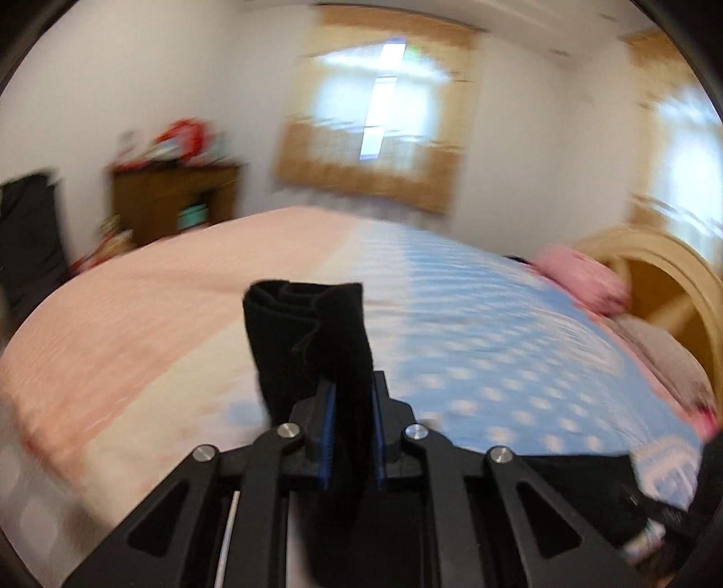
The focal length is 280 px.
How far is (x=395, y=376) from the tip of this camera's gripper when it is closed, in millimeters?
208

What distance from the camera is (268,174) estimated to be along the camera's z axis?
224.4 cm

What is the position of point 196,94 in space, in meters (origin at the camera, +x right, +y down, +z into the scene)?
(-1.481, -2.004, 1.698)

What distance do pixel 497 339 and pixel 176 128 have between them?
261.1 cm

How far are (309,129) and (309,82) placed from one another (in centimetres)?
48.8

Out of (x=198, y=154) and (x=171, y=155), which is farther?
(x=198, y=154)

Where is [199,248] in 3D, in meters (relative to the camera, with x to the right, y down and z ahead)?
(-0.342, -0.130, 0.536)

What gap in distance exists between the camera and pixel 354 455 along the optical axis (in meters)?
0.097

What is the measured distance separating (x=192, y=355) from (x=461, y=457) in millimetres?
283

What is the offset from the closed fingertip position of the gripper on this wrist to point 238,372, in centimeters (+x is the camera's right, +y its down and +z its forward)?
(-11.9, 3.2, 13.4)

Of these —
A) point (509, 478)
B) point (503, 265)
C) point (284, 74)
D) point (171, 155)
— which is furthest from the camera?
point (284, 74)

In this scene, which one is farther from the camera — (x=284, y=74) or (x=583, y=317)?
(x=284, y=74)

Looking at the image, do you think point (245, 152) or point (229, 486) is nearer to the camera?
point (229, 486)

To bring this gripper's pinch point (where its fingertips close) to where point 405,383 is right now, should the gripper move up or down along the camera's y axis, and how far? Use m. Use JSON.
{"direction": "down", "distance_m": 0.056}

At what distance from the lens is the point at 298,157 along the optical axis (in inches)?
83.51

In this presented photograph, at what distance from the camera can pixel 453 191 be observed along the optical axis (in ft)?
6.835

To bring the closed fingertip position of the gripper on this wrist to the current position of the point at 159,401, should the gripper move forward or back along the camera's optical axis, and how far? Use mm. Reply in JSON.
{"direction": "forward", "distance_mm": 60}

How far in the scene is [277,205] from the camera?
2.347 metres

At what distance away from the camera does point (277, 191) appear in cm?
230.8

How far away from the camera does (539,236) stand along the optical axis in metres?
2.103

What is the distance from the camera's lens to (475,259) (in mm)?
1132

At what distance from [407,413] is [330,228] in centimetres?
100.9

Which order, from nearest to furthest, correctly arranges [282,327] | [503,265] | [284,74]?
[282,327], [503,265], [284,74]

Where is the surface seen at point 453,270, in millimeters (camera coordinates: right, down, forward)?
(326, -121, 862)

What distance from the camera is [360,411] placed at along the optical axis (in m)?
0.101

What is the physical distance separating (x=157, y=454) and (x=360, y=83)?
103.33 inches

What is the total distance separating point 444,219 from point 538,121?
141.1cm
